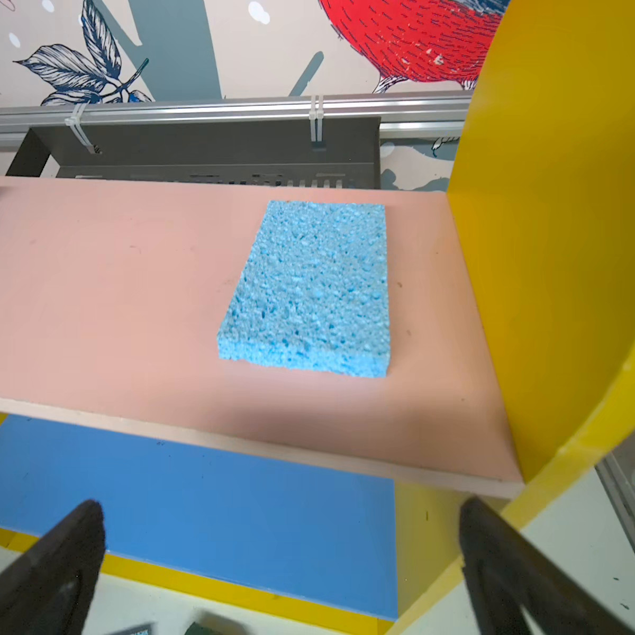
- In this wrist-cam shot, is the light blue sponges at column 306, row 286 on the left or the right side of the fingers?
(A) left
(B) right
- B
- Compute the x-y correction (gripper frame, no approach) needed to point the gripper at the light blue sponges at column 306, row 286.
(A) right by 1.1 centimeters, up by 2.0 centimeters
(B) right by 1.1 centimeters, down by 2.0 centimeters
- A
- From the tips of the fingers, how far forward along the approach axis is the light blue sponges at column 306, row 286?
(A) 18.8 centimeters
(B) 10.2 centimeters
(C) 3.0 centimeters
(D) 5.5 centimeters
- B
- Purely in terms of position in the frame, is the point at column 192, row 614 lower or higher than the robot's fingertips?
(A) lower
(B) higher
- A
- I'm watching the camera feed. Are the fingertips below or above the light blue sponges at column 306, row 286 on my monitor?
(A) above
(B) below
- B
